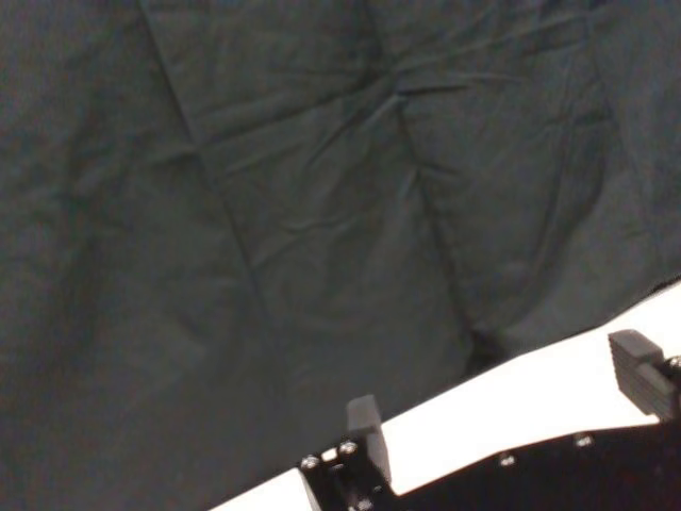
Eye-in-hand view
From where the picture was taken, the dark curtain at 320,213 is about 19.3 inches away.
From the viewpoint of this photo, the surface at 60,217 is 16.7 inches away.
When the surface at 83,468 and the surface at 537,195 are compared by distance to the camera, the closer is the surface at 83,468.
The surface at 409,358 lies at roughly 21.4 inches from the camera.
